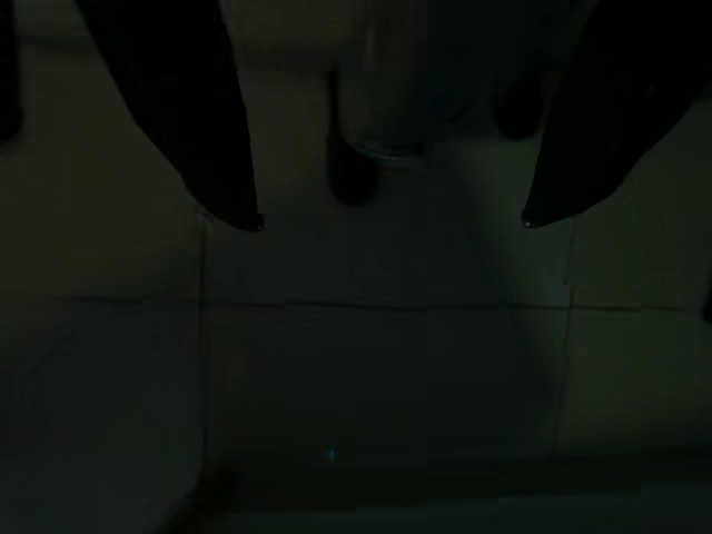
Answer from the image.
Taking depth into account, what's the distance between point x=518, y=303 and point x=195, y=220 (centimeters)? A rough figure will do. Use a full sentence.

The distance separating point x=518, y=303 and point x=195, y=220 is roughly 51 centimeters.

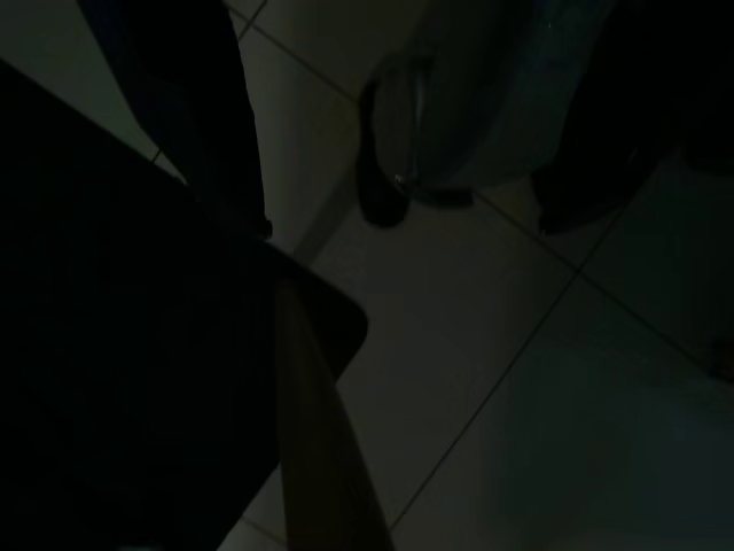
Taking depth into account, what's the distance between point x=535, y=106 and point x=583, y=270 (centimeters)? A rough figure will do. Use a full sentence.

The distance separating point x=535, y=106 and point x=583, y=270 is roughly 56 centimeters.

